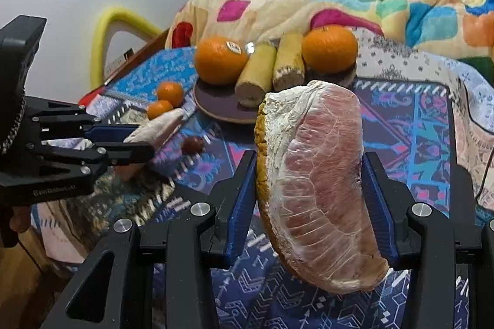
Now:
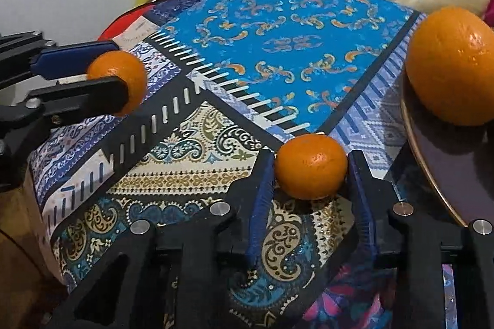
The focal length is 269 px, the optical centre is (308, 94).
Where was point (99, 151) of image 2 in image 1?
[85, 138]
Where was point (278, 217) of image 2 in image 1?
hidden
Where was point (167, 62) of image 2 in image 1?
[114, 100]
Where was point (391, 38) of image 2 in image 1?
hidden
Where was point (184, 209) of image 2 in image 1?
hidden
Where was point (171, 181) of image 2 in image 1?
hidden
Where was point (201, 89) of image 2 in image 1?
[129, 105]
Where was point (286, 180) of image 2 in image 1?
[149, 114]
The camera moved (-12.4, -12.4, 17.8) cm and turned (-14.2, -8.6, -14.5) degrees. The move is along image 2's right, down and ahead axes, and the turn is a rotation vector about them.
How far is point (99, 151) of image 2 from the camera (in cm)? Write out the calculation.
Match in image 1: (85, 138)
Lens distortion: too large to triangulate
Estimated depth ≈ 13.7 cm
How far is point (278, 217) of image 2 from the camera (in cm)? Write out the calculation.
Match in image 1: hidden, so can't triangulate
Estimated depth ≈ 11.7 cm
